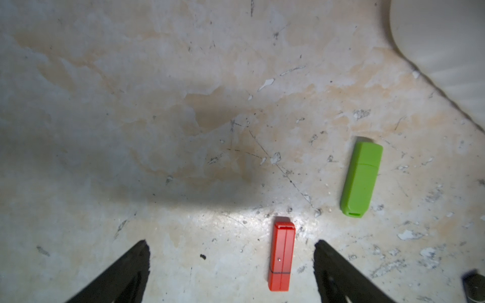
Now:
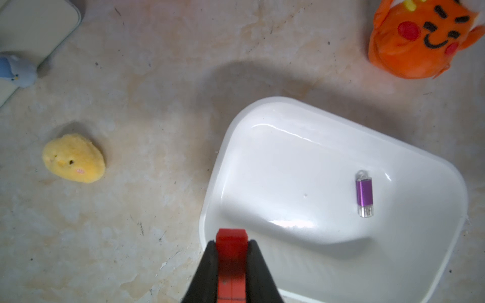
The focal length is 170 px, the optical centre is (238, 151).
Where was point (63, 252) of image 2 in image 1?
out of view
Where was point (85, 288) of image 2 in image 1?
[125, 77]
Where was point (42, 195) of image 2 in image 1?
out of view
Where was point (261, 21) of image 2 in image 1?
out of view
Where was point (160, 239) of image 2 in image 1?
[277, 30]
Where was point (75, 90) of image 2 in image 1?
out of view
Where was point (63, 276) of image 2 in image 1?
[92, 42]
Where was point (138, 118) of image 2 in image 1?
out of view
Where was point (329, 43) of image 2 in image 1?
out of view
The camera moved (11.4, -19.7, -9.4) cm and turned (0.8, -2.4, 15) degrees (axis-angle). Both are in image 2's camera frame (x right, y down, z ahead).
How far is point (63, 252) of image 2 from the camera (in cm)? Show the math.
Match in image 1: out of view, so can't triangulate
Depth ≈ 21.8 cm
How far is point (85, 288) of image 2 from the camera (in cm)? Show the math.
Match in image 1: (125, 77)
Lens distortion: small, but non-square pixels can throw off triangulation
Depth ≈ 22.4 cm
